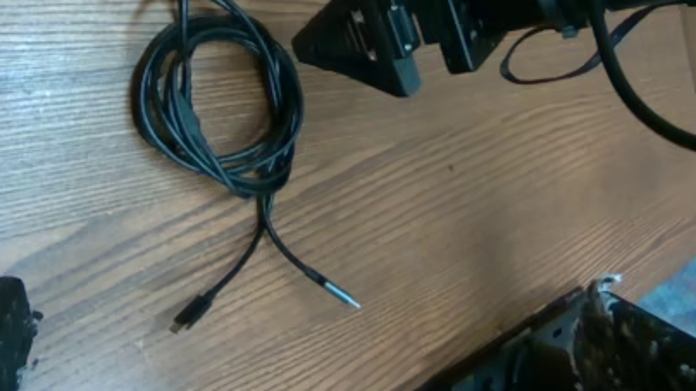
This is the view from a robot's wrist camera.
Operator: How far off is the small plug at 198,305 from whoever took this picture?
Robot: Approx. 0.364 meters.
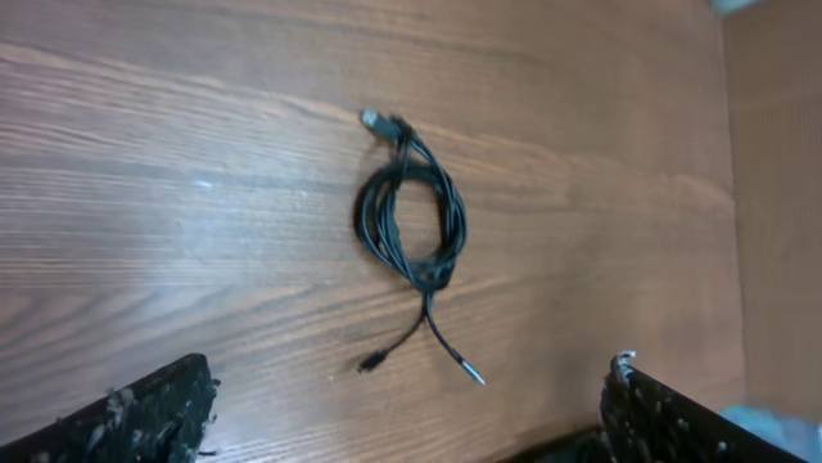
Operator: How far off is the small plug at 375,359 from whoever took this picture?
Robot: Approx. 0.388 meters.
